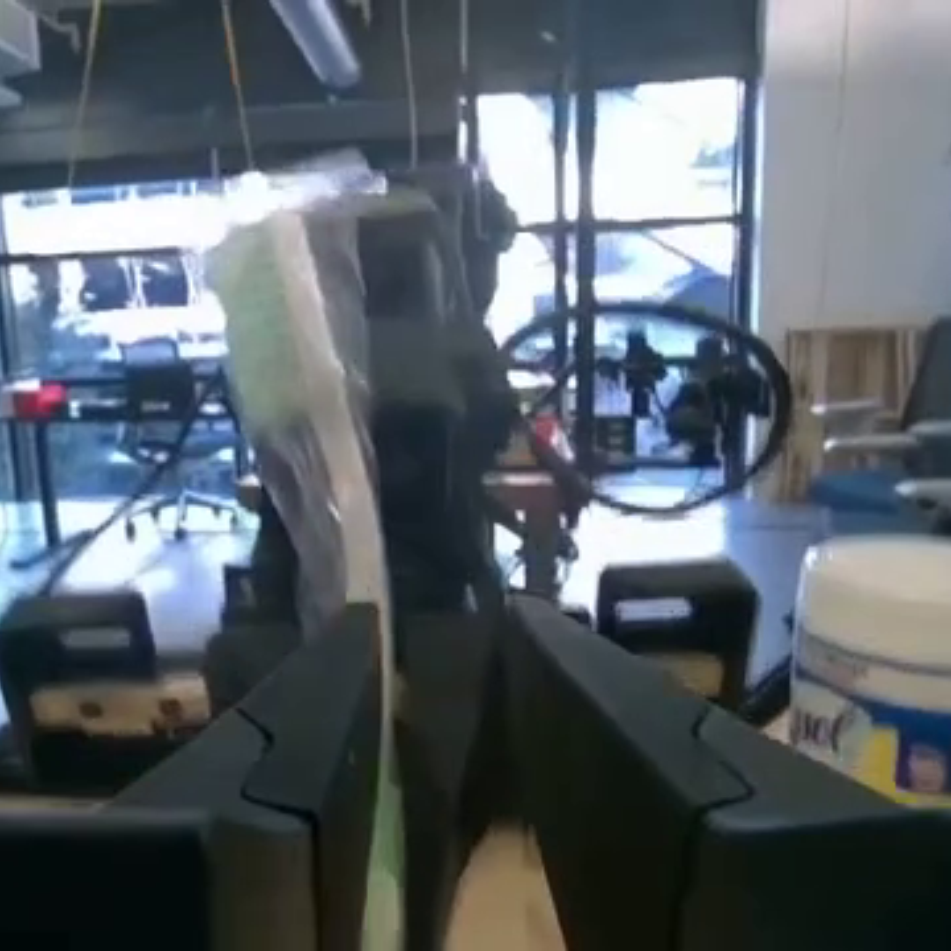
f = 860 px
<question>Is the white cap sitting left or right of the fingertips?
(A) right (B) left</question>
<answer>(A) right</answer>
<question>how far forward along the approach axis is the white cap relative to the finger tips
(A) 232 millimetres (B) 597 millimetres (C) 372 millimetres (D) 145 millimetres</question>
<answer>(A) 232 millimetres</answer>
